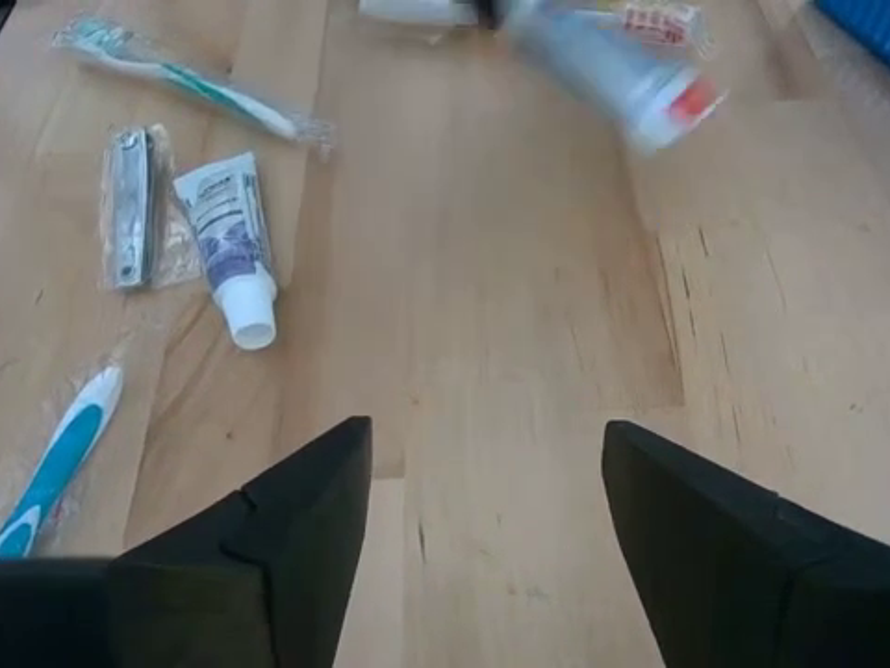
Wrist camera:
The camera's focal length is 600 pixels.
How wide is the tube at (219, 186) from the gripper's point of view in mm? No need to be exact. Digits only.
25
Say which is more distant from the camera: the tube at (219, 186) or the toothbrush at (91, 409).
tube
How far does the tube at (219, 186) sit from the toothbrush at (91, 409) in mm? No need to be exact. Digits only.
100
